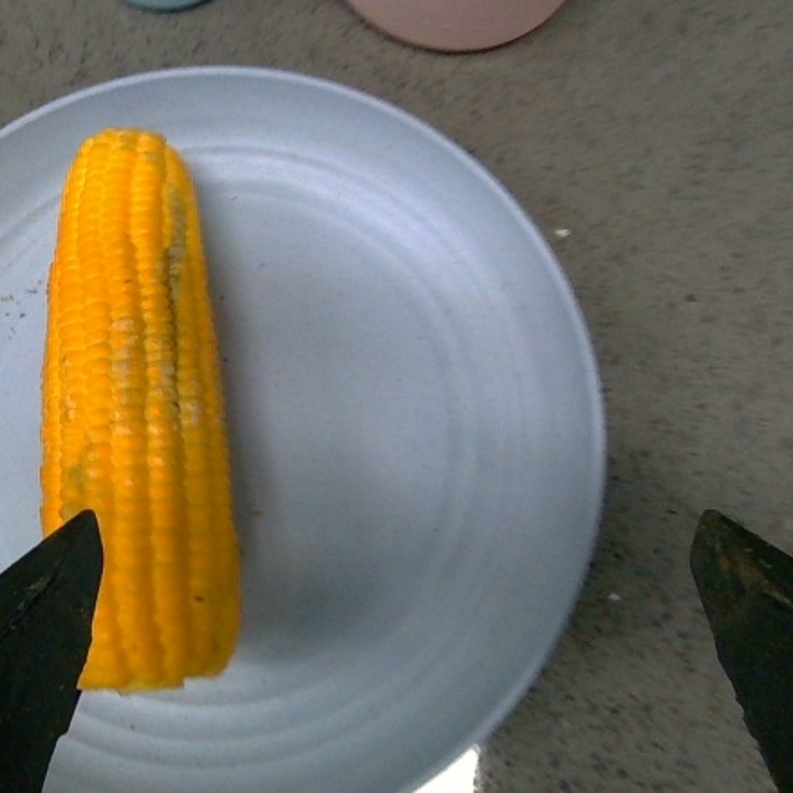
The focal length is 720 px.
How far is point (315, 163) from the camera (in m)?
0.24
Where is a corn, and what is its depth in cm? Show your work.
Location: (138, 403)
Edges: (101, 131), (155, 689)
Apparent size = √((155 - 101)² + (689 - 131)²) = 561 px
Actual size ≈ 15.0 cm
Distance from the camera = focal length · actual size / apparent size = 720 · 15.0 / 561 = 19.3 cm
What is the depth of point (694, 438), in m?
0.23
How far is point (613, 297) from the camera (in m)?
0.24
